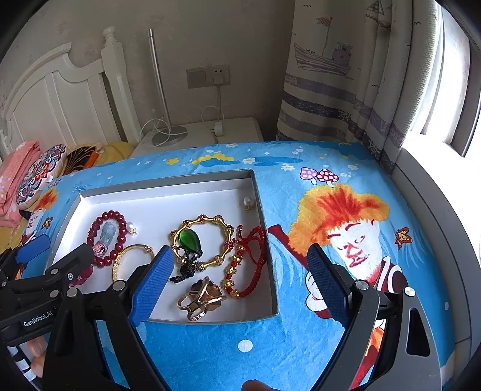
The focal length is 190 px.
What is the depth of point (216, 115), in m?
0.751
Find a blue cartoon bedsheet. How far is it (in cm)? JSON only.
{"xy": [326, 193], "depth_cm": 24.1}
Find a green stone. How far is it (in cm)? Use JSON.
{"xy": [189, 241], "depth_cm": 18.8}
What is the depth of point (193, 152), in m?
0.309
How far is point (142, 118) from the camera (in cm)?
71.7
